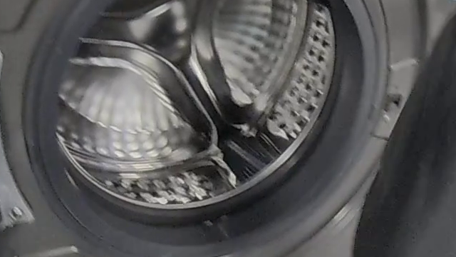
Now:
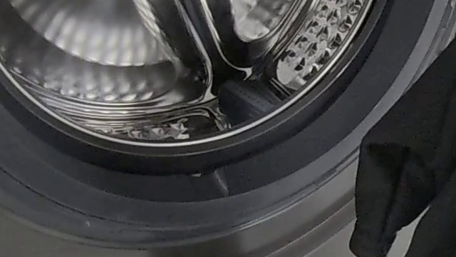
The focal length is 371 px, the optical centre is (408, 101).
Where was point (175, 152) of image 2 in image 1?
[198, 209]
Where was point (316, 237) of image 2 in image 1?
[299, 255]
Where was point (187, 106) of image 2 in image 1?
[197, 157]
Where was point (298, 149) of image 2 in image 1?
[278, 203]
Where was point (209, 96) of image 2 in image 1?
[214, 149]
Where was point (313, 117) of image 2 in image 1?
[291, 173]
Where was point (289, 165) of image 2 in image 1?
[272, 215]
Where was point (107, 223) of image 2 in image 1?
out of view
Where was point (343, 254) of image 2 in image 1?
out of view
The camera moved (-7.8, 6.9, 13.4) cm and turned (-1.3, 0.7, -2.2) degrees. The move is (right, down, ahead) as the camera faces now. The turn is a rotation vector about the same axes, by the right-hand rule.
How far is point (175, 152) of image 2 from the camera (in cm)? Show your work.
In image 1: (198, 209)
Lens distortion: too large to triangulate
Depth ≈ 26.3 cm
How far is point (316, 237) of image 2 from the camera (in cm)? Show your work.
In image 1: (299, 255)
Lens distortion: too large to triangulate
Depth ≈ 32.9 cm
